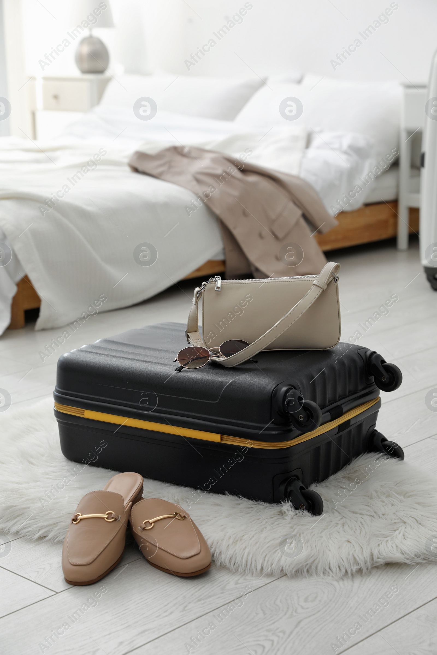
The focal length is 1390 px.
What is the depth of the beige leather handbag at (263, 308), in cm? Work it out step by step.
Edge pixels: (186, 327), (339, 308)
Actual span ≈ 29.8 cm
Apparent span = sqrt((339 - 186)^2 + (327 - 308)^2) = 154 px
Depth = focal length * actual span / apparent span = 1390 * 29.8 / 154 = 269.0 cm
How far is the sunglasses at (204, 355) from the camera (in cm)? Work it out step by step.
Edge pixels: (174, 360), (248, 345)
Actual span ≈ 14.6 cm
Apparent span = sqrt((248 - 174)^2 + (360 - 345)^2) = 76 px
Depth = focal length * actual span / apparent span = 1390 * 14.6 / 76 = 267.0 cm
